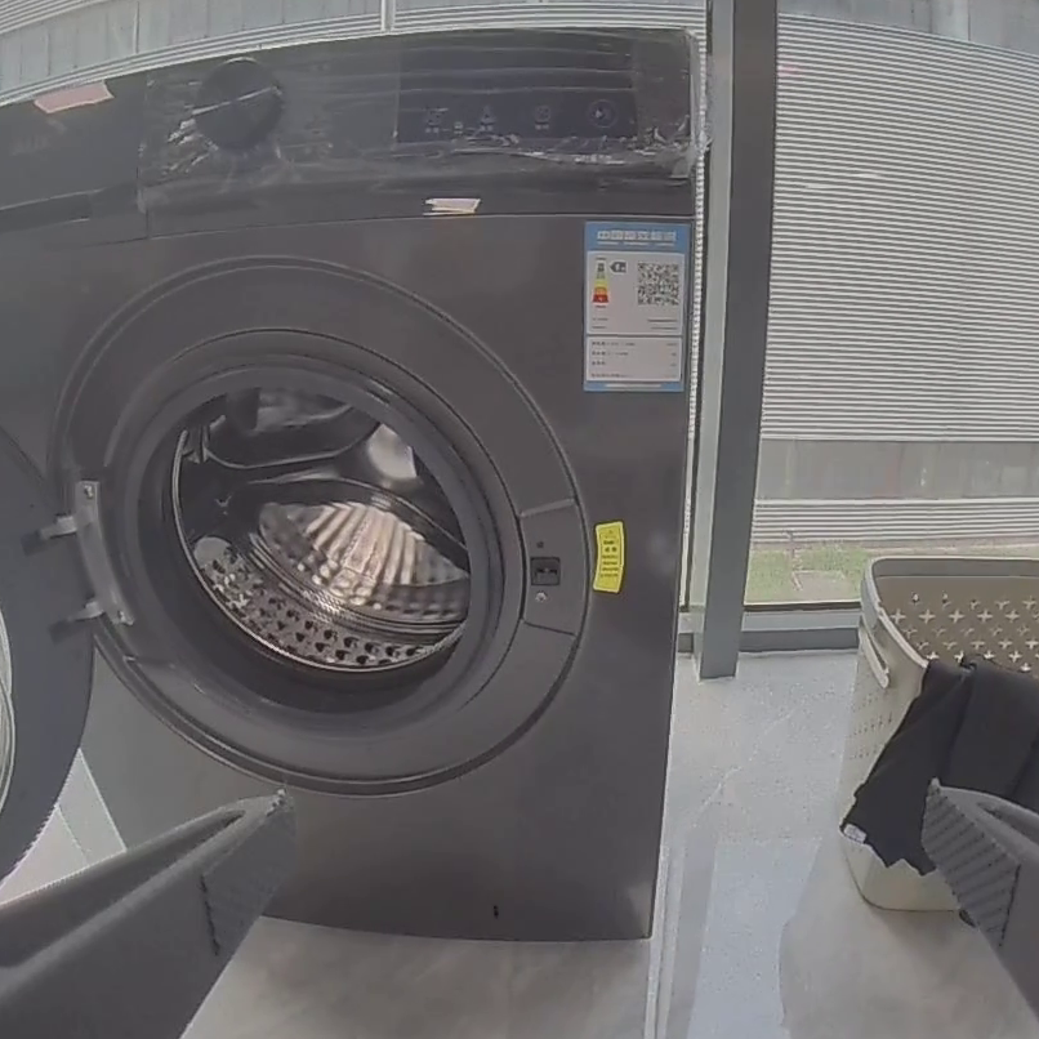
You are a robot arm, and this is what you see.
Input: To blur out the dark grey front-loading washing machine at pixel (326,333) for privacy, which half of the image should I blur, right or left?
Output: Left
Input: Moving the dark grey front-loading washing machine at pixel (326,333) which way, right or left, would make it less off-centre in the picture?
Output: Right
